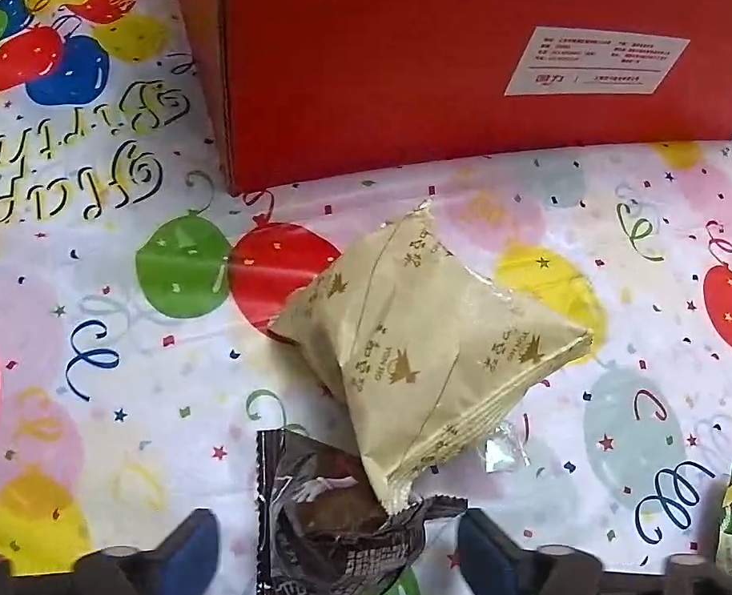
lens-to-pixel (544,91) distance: 21.5 cm
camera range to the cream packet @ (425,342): 14.5 cm
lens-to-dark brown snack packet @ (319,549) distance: 13.2 cm
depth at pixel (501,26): 17.7 cm
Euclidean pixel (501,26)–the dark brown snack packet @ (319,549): 16.4 cm
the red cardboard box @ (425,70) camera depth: 18.8 cm
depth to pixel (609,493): 18.1 cm
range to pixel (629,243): 23.5 cm
